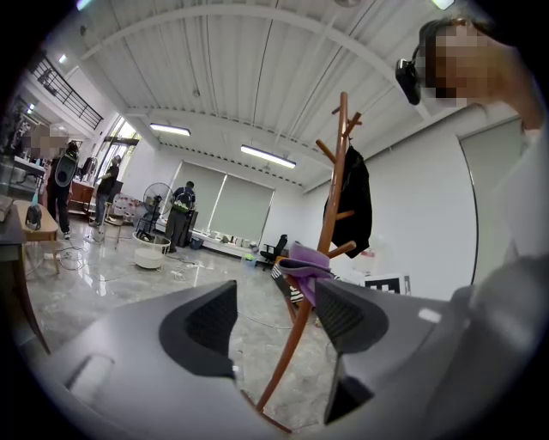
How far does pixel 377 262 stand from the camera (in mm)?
1348

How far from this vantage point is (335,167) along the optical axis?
0.35 meters

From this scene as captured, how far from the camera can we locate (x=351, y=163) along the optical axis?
1.212 feet

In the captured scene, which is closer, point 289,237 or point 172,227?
point 172,227

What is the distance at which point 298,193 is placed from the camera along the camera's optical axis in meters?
4.42

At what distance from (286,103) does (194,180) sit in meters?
3.58

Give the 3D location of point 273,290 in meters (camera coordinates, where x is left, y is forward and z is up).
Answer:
(0.076, 2.253, -1.363)

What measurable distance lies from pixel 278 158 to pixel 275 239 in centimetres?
256.3

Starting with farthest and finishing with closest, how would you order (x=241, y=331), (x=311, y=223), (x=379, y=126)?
1. (x=311, y=223)
2. (x=379, y=126)
3. (x=241, y=331)

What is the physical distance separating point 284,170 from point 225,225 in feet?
8.11

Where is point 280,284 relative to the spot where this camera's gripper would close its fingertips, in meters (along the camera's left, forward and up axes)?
(-0.065, 2.272, -1.232)

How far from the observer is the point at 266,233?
4.14 meters

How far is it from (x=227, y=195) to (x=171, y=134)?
8.367 ft

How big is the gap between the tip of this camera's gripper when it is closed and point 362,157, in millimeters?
451

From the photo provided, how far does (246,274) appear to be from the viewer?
2686mm

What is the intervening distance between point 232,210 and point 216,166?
1.57 metres

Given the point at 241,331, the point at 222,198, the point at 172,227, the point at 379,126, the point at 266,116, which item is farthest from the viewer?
the point at 222,198

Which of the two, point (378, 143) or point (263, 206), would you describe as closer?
point (378, 143)

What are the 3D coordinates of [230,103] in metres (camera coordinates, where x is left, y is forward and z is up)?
(0.785, 1.673, 1.928)

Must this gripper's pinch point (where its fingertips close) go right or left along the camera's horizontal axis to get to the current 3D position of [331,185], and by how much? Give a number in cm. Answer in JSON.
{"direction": "right", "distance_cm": 15.0}

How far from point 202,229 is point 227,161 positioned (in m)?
2.37

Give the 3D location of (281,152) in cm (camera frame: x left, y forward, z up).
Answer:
(-10.5, 280.4, 153.1)

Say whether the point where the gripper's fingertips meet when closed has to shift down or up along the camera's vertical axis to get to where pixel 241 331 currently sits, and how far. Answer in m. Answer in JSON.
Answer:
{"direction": "down", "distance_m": 1.082}

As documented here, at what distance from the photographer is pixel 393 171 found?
1.43 meters

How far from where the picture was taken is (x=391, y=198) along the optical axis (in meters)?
1.41

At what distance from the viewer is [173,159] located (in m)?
3.50

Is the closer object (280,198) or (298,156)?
(298,156)
